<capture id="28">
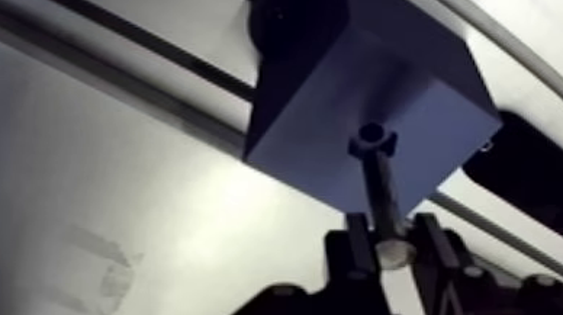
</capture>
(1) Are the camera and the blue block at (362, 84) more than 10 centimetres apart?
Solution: Yes
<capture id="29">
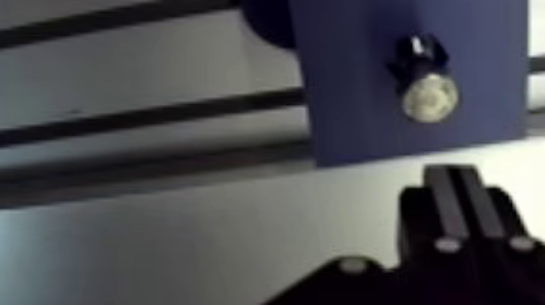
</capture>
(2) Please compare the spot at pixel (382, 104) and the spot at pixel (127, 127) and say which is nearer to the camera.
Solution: The spot at pixel (382, 104)
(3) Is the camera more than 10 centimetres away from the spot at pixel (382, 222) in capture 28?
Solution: Yes
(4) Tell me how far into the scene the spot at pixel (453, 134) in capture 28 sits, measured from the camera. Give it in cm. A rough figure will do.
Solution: Approx. 21 centimetres
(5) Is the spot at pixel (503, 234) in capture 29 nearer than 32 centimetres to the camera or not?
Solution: Yes
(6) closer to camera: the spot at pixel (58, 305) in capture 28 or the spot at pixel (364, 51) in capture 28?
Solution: The spot at pixel (364, 51) in capture 28
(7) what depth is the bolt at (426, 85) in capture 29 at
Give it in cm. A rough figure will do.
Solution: Approx. 21 centimetres
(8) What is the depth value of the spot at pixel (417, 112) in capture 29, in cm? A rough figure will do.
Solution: Approx. 21 centimetres
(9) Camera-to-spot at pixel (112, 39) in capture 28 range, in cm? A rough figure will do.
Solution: Approx. 27 centimetres
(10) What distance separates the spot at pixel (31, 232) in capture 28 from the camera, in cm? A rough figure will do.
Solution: Approx. 35 centimetres
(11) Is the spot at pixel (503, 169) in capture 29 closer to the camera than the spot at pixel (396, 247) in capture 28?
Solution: No
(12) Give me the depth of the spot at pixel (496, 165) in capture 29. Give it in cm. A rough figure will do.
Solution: Approx. 33 centimetres
